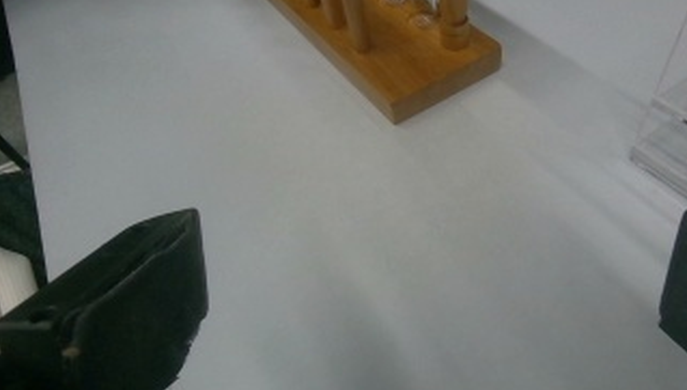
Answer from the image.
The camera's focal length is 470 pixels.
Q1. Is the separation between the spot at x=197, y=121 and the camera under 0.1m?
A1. no

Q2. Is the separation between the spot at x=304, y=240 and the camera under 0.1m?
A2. no

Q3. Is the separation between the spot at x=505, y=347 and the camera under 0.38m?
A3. yes

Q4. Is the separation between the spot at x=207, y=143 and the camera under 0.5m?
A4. yes

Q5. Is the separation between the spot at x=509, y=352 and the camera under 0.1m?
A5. no

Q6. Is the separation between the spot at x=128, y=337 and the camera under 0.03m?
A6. no

